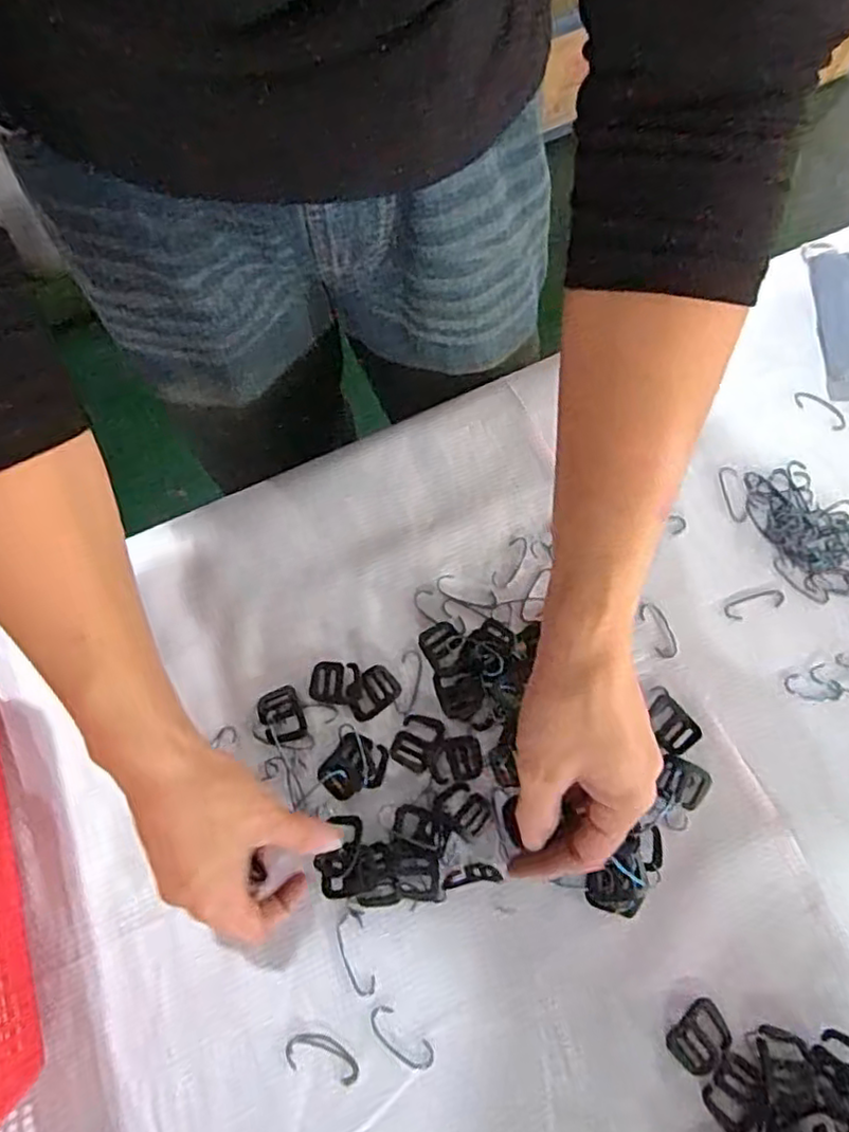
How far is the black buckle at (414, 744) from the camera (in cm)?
41.6
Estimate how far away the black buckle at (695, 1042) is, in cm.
36.1
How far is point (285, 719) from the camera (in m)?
0.42
